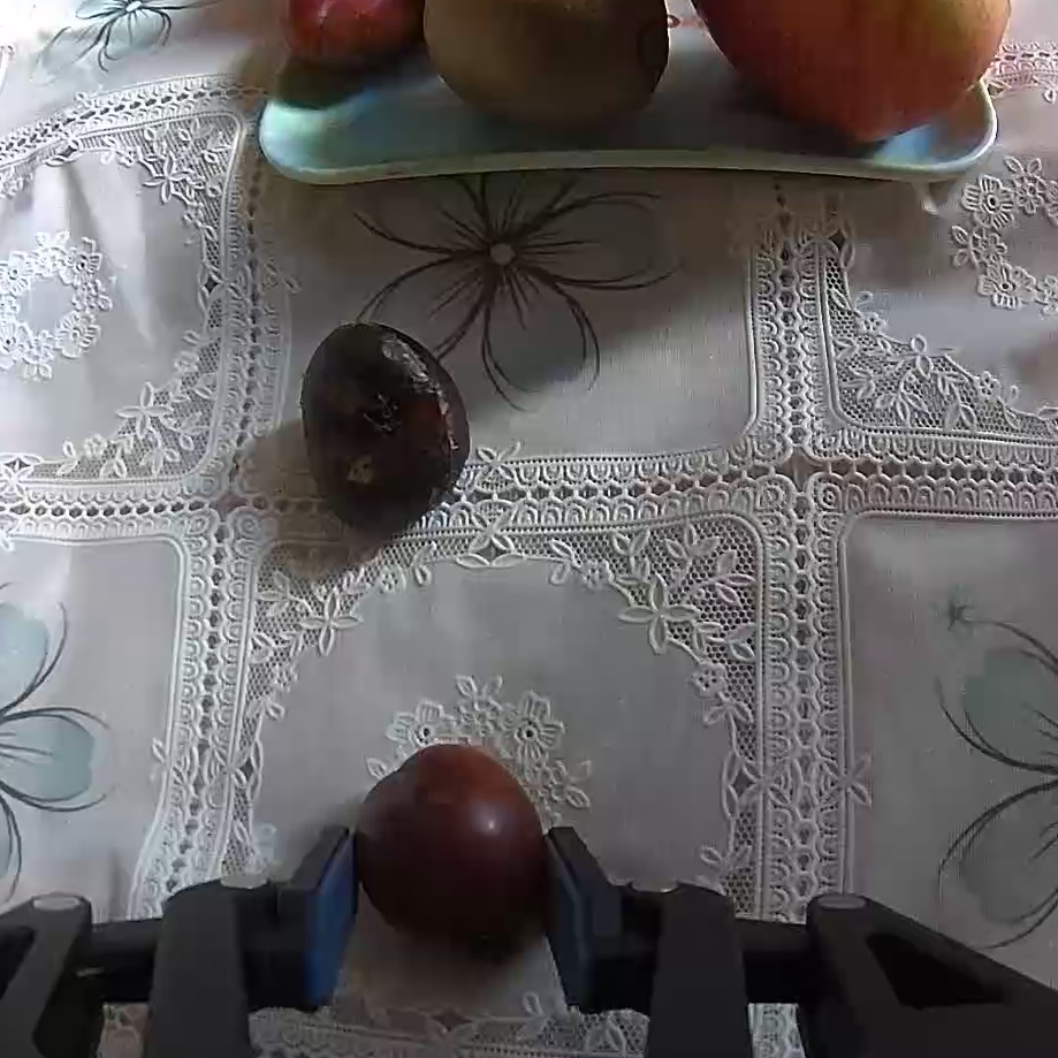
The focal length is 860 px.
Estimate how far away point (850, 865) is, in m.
0.15
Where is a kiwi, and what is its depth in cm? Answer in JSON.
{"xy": [543, 25], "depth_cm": 15.6}
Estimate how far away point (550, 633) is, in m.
0.18
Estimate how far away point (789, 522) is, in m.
0.17
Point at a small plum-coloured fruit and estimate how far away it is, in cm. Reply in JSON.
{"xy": [447, 836], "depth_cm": 12.7}
